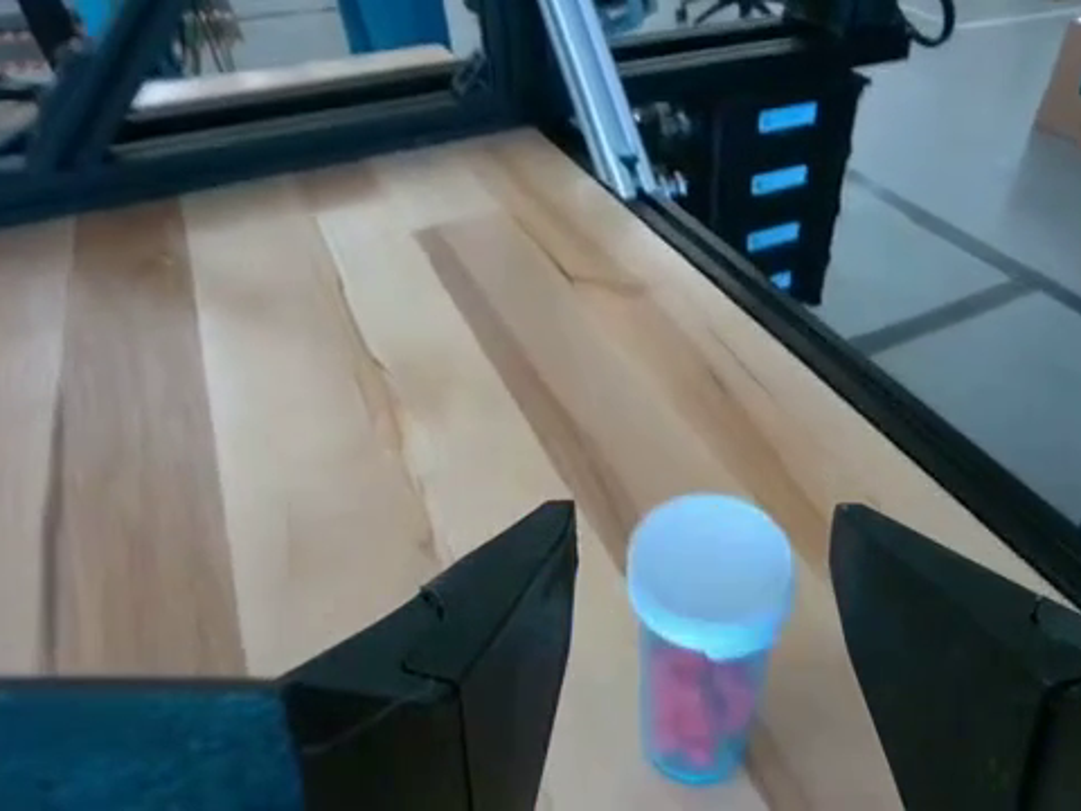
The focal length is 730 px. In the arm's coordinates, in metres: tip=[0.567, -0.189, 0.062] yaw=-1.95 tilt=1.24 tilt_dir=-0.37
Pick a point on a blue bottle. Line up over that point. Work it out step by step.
Blue bottle: at (701, 636)
Spot straight below the gripper: (716, 570)
Gap right in the picture: about -0.002 m
Gap up in the picture: about -0.008 m
Picture right, in the arm's axes = (cos(yaw), sin(yaw)) = (cos(-1.95), sin(-1.95)) = (-0.370, -0.929)
Picture up, in the arm's axes = (-sin(yaw), cos(yaw)) = (0.929, -0.370)
Move = gap right * picture right + gap up * picture up = -0.002 * (-0.370, -0.929) + (-0.008) * (0.929, -0.370) = (-0.007, 0.005) m
Target = tip + move = (0.567, -0.189) + (-0.007, 0.005) = (0.560, -0.184) m
Length of the move = sqrt((-0.007)^2 + 0.005^2) = 0.009 m
Lined up before moving (within 0.02 m)? 0.009 < 0.02, so yes
